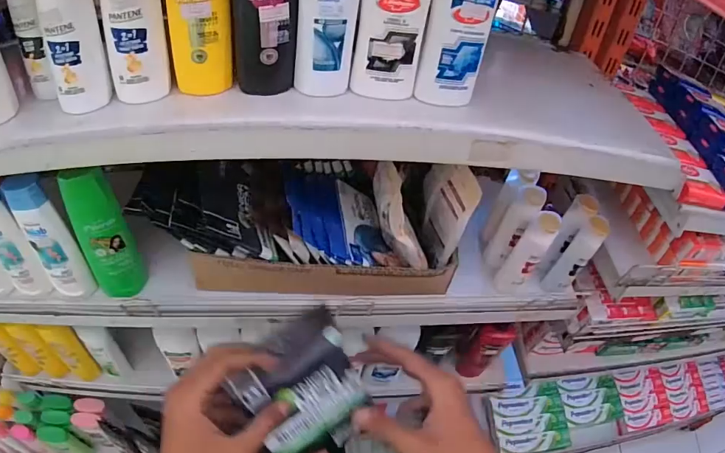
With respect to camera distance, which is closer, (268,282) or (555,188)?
(268,282)

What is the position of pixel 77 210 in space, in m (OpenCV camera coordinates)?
(-0.271, -0.022, 0.373)

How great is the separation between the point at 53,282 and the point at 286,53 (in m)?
0.369

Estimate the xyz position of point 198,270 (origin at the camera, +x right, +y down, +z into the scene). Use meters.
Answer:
(-0.180, 0.047, 0.474)

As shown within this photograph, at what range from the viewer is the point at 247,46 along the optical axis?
299 millimetres

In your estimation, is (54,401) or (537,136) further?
(54,401)

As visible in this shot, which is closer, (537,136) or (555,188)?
(537,136)

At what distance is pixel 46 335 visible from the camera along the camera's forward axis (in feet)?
1.666

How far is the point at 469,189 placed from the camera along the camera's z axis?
44.9 cm

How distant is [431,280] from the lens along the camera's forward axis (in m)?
0.499

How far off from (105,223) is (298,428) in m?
0.270

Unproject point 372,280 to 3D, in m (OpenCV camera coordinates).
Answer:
(0.011, 0.056, 0.475)

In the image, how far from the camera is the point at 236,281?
472 mm

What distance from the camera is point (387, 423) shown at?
0.321 meters

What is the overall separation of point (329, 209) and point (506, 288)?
9.64 inches

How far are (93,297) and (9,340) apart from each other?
25.1cm

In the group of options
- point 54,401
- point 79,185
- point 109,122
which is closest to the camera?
point 109,122

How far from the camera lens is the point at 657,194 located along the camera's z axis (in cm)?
46.9

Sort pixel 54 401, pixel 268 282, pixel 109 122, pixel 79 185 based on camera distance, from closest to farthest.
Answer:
pixel 109 122
pixel 79 185
pixel 268 282
pixel 54 401

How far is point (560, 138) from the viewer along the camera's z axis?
360 mm

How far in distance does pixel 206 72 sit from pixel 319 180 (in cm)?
23.2

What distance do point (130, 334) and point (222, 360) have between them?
0.489m

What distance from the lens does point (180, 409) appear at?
28.1 cm
